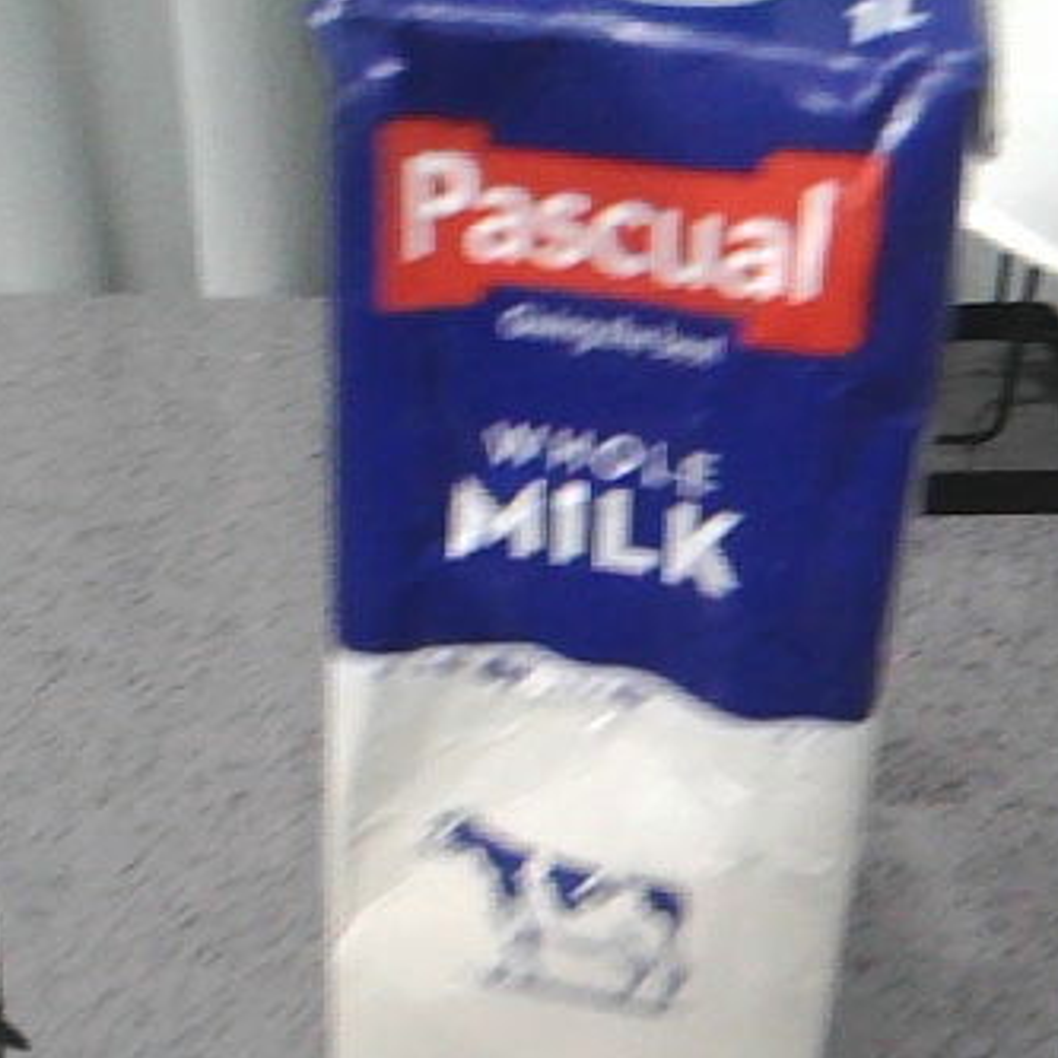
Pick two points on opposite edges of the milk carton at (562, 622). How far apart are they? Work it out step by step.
Physical size ≈ 6.9 cm
Endpoints: (338, 622), (884, 622)
Size in pixels = 884 - 338 = 546 px
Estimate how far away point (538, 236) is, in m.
0.172
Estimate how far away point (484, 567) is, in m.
0.194
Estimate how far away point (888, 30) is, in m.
0.158
